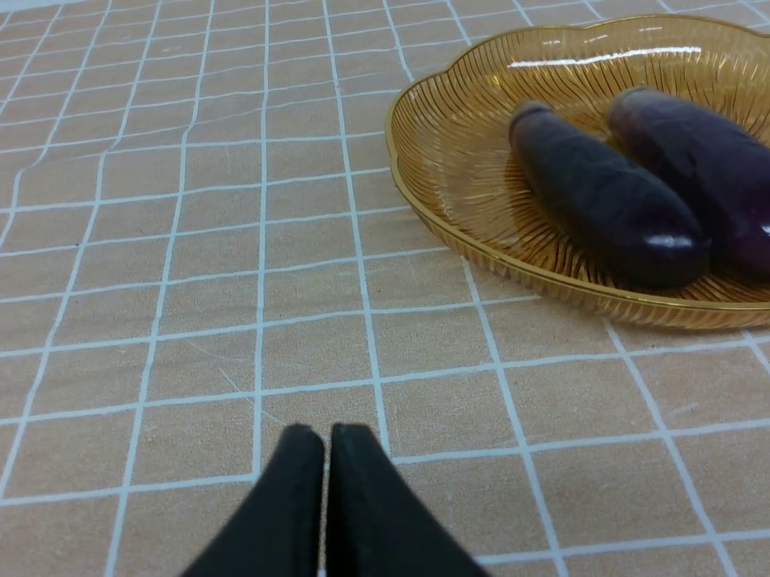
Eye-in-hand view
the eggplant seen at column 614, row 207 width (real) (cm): 4.2
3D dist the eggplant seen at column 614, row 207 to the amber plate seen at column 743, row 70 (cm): 16.0
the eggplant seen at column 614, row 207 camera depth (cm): 29.1
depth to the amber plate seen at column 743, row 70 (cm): 38.0
